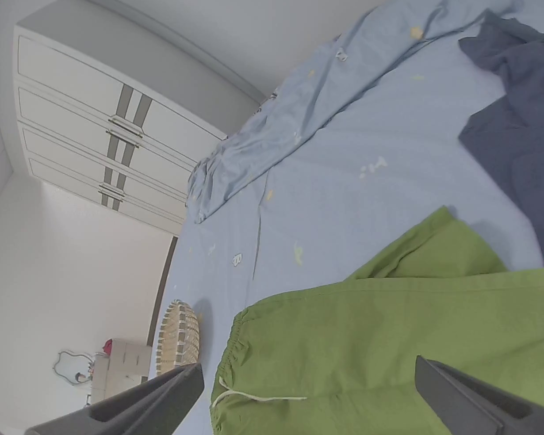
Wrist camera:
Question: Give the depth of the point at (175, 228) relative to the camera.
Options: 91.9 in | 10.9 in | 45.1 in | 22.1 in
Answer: 91.9 in

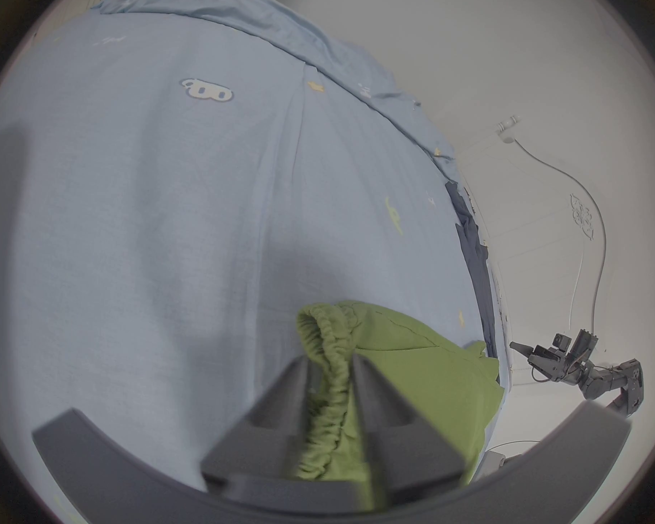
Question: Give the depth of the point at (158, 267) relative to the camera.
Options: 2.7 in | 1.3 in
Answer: 2.7 in

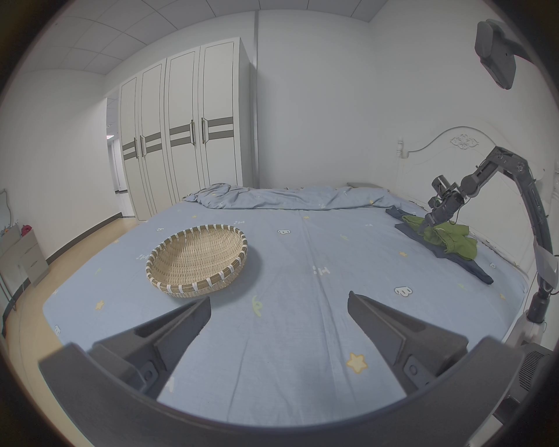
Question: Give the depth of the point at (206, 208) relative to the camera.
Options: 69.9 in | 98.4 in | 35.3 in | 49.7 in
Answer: 35.3 in

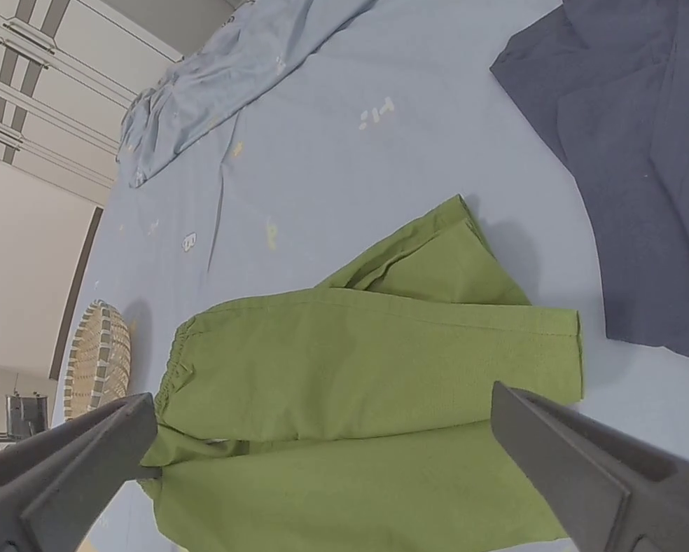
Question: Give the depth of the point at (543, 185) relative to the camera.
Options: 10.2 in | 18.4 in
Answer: 10.2 in

